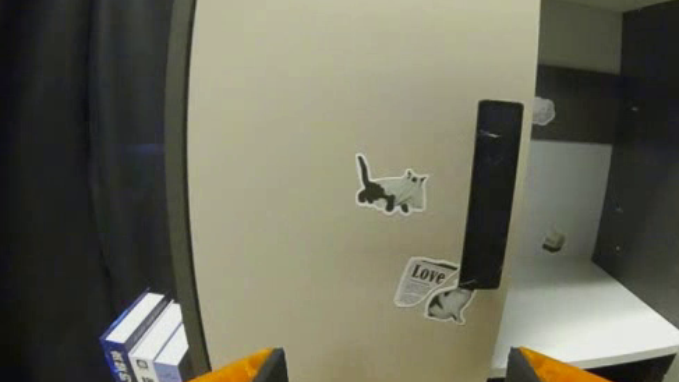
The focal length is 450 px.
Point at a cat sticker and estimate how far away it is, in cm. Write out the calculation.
Location: (391, 194)
Opposite edges: (360, 180), (424, 200)
Apparent span = √((424 - 360)² + (200 - 180)²) = 67 px
Real span ≈ 4.8 cm
Depth = focal length × real span / apparent span = 450 × 4.8 / 67 = 32.2 cm
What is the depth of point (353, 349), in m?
0.34
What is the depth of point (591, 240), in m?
0.64
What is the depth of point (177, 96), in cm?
27.9
